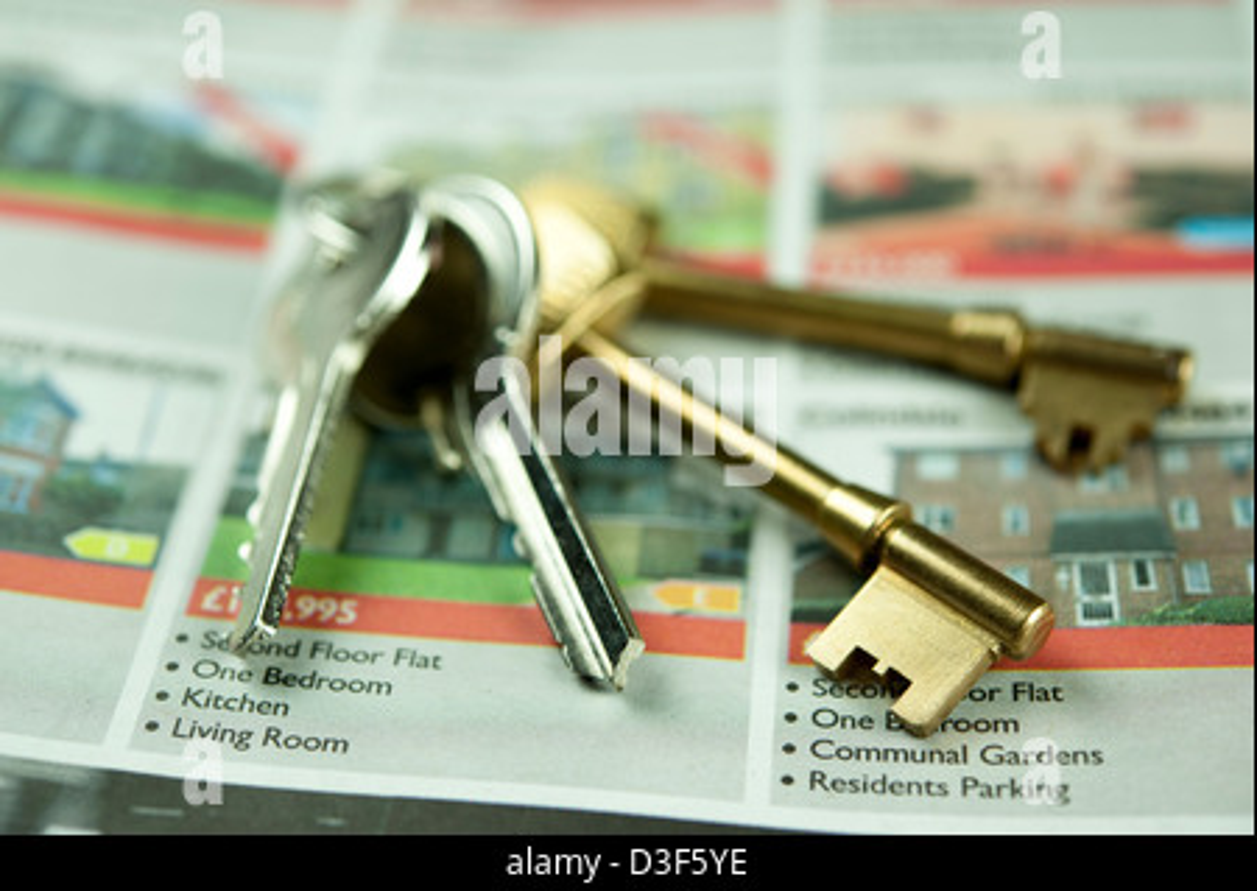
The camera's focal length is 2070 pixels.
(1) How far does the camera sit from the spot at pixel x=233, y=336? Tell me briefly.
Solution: Maybe 23 centimeters.
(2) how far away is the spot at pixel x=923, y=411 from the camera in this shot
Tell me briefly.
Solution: The depth is 22 centimeters.
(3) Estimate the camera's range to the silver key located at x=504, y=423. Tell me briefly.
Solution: The depth is 20 centimeters.
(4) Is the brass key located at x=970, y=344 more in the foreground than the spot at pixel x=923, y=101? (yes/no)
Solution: Yes.
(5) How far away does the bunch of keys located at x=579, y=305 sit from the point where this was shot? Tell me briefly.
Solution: About 22 centimeters from the camera.
